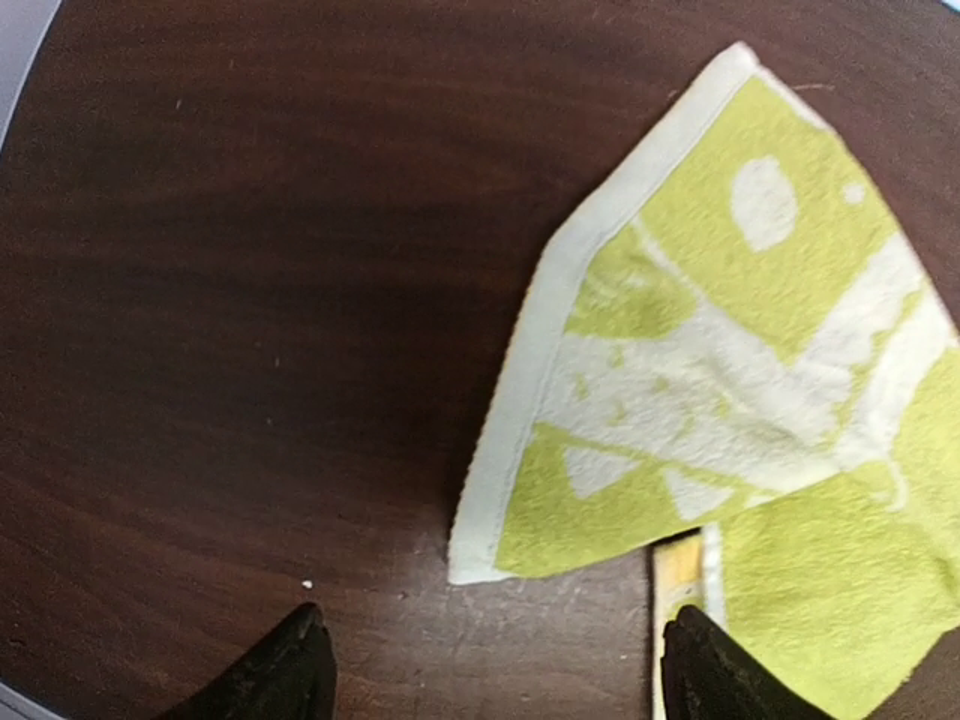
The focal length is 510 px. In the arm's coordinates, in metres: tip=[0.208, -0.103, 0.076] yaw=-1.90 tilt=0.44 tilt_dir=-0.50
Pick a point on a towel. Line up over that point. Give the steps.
Towel: at (731, 360)
Going straight down, the gripper lands at: (482, 537)
Gap right in the image: about 0.085 m
Gap up in the image: about 0.059 m
Image right, in the arm's axes = (cos(yaw), sin(yaw)) = (cos(-1.90), sin(-1.90)) = (-0.323, -0.946)
Image up, in the arm's axes = (-sin(yaw), cos(yaw)) = (0.946, -0.323)
Move = gap right * image right + gap up * image up = 0.085 * (-0.323, -0.946) + 0.059 * (0.946, -0.323) = (0.028, -0.099) m
New position = tip + move = (0.208, -0.103) + (0.028, -0.099) = (0.236, -0.202) m
Length of the move = sqrt(0.028^2 + (-0.099)^2) = 0.103 m
Lined up already (within 0.02 m)? 0.103 >= 0.02, so no
